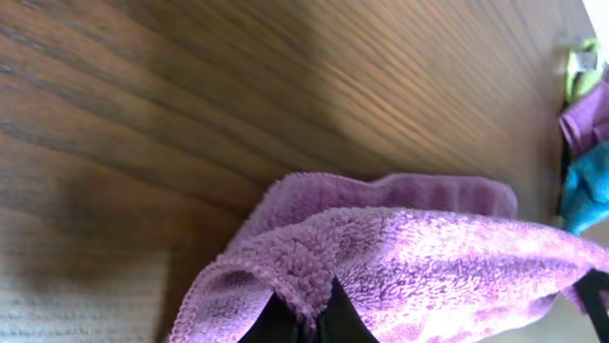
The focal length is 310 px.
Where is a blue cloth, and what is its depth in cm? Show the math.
Pixel: (584, 206)
Opposite edges: (584, 154), (584, 230)
Size in the image = 230 - 154 = 76 px
Actual size ≈ 9.3 cm
Depth = focal length * actual size / size in the image = 310 * 9.3 / 76 = 37.9 cm
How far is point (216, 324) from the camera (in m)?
0.105
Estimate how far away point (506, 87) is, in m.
0.269
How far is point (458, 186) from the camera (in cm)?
21.8
